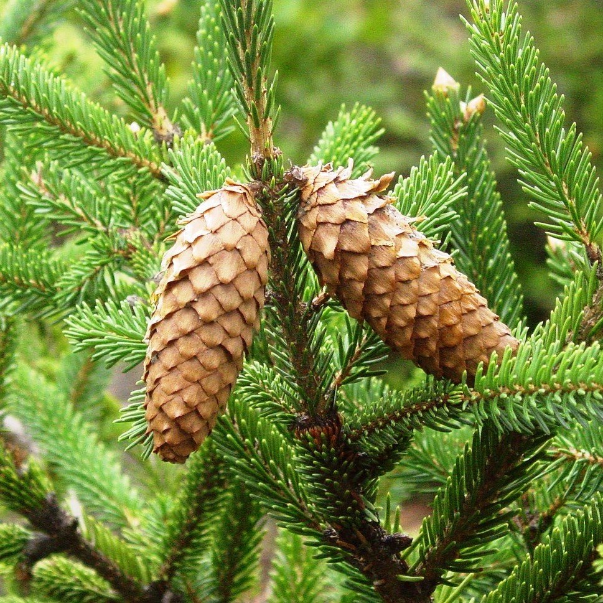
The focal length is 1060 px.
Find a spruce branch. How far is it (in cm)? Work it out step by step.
Position in the image: (478, 200)
Edges: (440, 71), (506, 323)
Apparent size = √((506 - 440)² + (323 - 71)²) = 260 px
Actual size ≈ 8.2 cm
Distance from the camera = focal length × actual size / apparent size = 1060 × 8.2 / 260 = 33.4 cm
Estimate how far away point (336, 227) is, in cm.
25.4
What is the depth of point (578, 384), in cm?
23.7
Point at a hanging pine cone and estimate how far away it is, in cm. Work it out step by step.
Position in the image: (204, 317)
Edges: (169, 459), (236, 185)
Apparent size = √((236 - 169)² + (459 - 185)²) = 282 px
Actual size ≈ 6.7 cm
Distance from the camera = focal length × actual size / apparent size = 1060 × 6.7 / 282 = 25.2 cm
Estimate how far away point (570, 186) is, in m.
0.269
